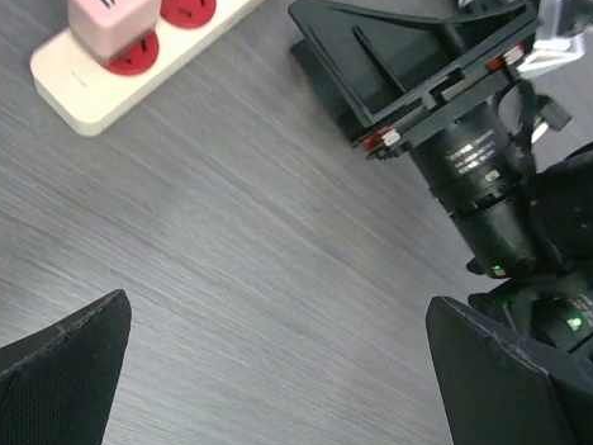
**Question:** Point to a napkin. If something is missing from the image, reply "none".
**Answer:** none

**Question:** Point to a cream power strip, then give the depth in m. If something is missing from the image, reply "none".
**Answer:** (204, 9), 0.291 metres

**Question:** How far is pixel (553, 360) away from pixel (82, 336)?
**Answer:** 0.098 metres

